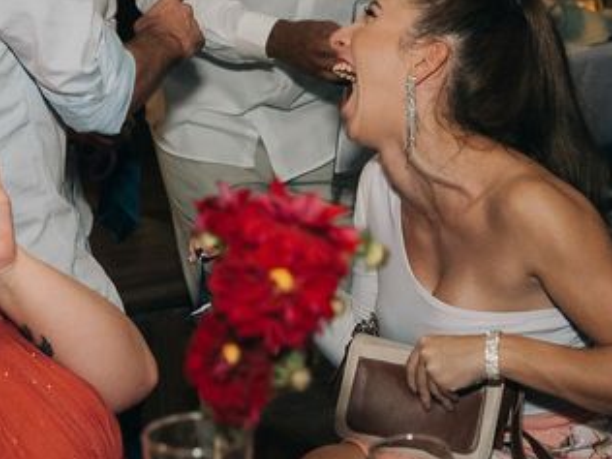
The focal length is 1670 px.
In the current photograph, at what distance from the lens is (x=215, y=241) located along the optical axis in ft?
4.08

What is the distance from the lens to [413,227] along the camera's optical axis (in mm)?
2373

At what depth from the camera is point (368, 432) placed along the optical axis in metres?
2.23

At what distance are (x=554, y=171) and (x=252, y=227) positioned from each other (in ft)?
3.93

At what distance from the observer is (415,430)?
2199mm

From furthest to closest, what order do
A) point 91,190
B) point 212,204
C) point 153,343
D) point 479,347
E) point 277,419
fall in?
point 91,190 > point 277,419 > point 153,343 > point 479,347 > point 212,204

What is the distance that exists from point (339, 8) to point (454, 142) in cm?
126

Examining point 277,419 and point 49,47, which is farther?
point 277,419

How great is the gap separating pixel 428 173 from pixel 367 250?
3.54ft

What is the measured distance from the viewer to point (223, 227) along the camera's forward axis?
1.21 metres

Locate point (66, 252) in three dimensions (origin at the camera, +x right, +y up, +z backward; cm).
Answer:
(-37, -4, -257)

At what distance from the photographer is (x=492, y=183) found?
2.24 metres

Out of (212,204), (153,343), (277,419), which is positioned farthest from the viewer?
(277,419)

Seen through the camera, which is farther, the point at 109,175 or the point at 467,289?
the point at 109,175

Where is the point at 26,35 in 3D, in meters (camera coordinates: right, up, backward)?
(-0.39, 0.27, -2.31)

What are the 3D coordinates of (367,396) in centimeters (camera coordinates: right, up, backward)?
(8, -22, -222)

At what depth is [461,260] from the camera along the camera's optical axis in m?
2.28

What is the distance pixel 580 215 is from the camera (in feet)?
7.09

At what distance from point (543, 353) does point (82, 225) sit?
997 mm

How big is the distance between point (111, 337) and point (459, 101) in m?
0.63

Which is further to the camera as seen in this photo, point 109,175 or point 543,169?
point 109,175

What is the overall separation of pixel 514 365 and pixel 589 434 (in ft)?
0.68

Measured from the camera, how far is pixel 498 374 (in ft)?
7.04
